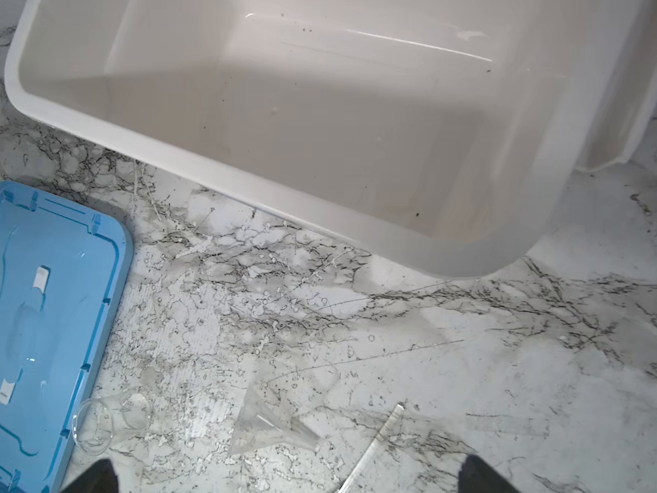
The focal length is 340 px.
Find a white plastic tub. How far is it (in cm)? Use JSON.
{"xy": [402, 121], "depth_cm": 31.5}
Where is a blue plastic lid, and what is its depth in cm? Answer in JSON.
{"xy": [49, 260], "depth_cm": 42.1}
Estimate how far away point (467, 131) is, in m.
0.30
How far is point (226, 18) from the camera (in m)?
0.36
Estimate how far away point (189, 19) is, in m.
0.32
